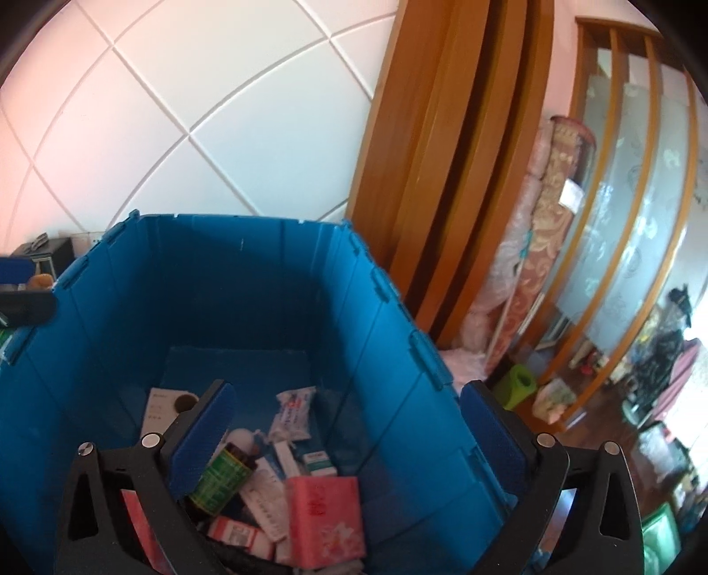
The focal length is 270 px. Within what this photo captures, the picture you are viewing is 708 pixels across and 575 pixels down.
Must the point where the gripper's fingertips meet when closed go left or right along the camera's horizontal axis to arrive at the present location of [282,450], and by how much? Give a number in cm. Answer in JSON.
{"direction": "left", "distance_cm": 10.3}

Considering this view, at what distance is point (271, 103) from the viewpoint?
506 millimetres

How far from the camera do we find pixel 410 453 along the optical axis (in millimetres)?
210

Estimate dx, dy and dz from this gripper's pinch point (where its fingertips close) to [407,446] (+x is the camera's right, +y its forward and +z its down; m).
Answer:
(0.052, 0.087, 0.092)

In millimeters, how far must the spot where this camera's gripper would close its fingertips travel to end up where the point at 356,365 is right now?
211

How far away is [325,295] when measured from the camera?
48.8 cm

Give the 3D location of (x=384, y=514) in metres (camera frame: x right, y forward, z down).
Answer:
(0.038, 0.222, 0.223)

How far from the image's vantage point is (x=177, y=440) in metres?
0.066

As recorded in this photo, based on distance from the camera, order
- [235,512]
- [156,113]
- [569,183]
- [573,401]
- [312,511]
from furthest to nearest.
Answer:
[573,401], [569,183], [156,113], [235,512], [312,511]

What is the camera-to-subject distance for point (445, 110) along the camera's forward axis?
482mm

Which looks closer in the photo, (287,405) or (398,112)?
(287,405)

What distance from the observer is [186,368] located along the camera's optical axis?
47.5cm

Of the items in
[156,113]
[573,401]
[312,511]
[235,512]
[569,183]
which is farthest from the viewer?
[573,401]

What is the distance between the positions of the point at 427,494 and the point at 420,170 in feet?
2.008

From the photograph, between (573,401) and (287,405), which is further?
(573,401)

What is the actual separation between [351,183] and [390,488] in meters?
0.685

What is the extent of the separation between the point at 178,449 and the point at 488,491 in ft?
0.568

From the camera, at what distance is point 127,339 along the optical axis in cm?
32.2

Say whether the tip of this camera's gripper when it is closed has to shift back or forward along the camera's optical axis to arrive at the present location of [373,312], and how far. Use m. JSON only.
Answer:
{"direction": "forward", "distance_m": 0.182}

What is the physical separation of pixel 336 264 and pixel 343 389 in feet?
0.666

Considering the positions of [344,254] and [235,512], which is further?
[344,254]

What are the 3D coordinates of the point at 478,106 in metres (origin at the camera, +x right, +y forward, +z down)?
(0.327, 0.502, -0.493)

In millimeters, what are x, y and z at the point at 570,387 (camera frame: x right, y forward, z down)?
(1058, 935, 407)

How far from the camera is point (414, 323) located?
250mm

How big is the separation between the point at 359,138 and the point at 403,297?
45.8 centimetres

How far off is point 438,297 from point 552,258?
0.479m

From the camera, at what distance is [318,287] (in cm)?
52.9
